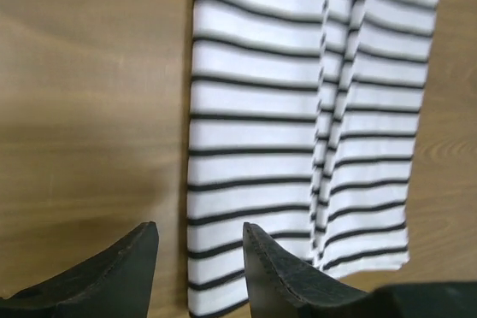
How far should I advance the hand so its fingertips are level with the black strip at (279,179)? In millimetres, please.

about 55 mm

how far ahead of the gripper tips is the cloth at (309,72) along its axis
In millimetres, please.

about 101 mm

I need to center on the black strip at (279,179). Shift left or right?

right

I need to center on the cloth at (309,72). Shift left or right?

right

